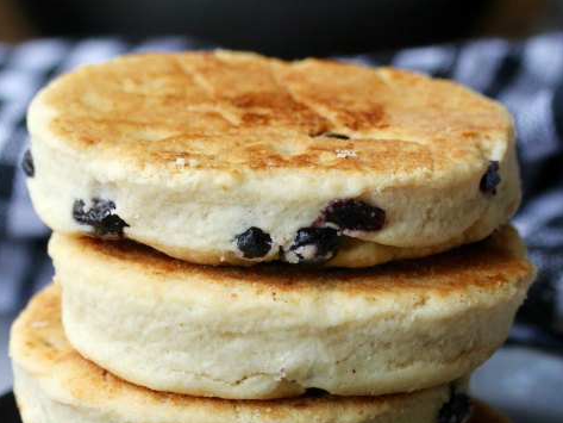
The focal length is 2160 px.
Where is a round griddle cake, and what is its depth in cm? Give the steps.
Location: (271, 159)
Edge pixels: (32, 148), (518, 176)
Apparent span = sqrt((518 - 32)**2 + (176 - 148)**2) = 487 px
Real span ~ 7.1 cm
Depth = focal length * real span / apparent span = 2160 * 7.1 / 487 = 31.5 cm
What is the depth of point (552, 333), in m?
0.429
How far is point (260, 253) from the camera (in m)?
0.305
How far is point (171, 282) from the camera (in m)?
0.307
